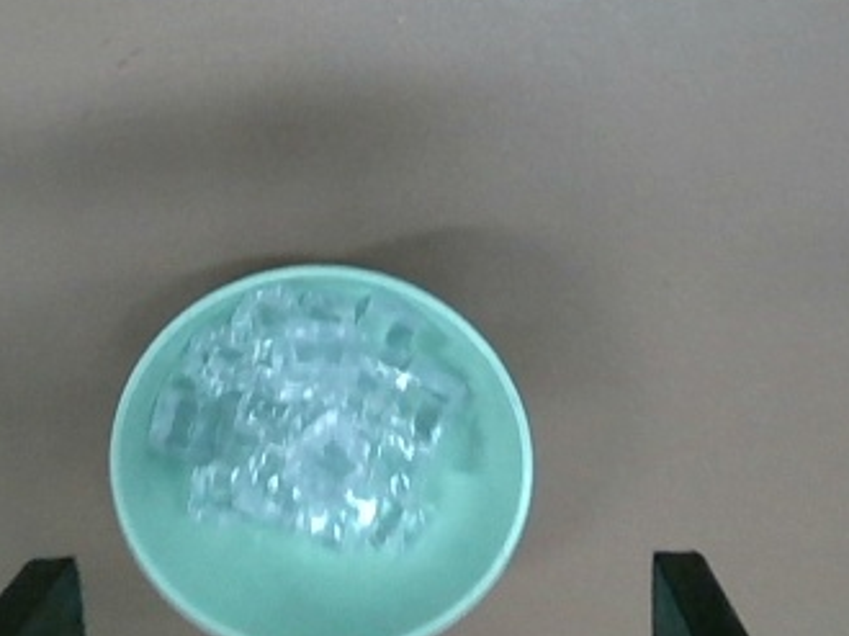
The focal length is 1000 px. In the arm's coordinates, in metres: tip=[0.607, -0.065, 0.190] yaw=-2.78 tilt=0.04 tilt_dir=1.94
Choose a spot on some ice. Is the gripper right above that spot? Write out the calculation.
Ice: pixel (312, 428)
Spot straight below the gripper: (394, 311)
Error right in the picture ≈ -0.029 m
Error up in the picture ≈ -0.041 m
Picture right, in the arm's axes = (cos(yaw), sin(yaw)) = (cos(-2.78), sin(-2.78)) = (-0.935, -0.354)
Picture up, in the arm's axes = (-sin(yaw), cos(yaw)) = (0.354, -0.935)
Move = error right × picture right + error up × picture up = -0.029 × (-0.935, -0.354) + (-0.041) × (0.354, -0.935) = (0.013, 0.049) m
Goal = tip + move = (0.607, -0.065) + (0.013, 0.049) = (0.620, -0.016) m
Length of the move = √(0.013² + 0.049²) = 0.051 m
Lined up (within 0.02 m)? 0.051 ≥ 0.02, so no
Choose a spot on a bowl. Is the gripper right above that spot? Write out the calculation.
Bowl: pixel (158, 493)
Spot straight below the gripper: (394, 311)
Error right in the picture ≈ -0.082 m
Error up in the picture ≈ -0.062 m
Picture right, in the arm's axes = (cos(yaw), sin(yaw)) = (cos(-2.78), sin(-2.78)) = (-0.935, -0.354)
Picture up, in the arm's axes = (-sin(yaw), cos(yaw)) = (0.354, -0.935)
Move = error right × picture right + error up × picture up = -0.082 × (-0.935, -0.354) + (-0.062) × (0.354, -0.935) = (0.055, 0.087) m
Goal = tip + move = (0.607, -0.065) + (0.055, 0.087) = (0.662, 0.022) m
Length of the move = √(0.055² + 0.087²) = 0.103 m
Lined up (within 0.02 m)? 0.103 ≥ 0.02, so no
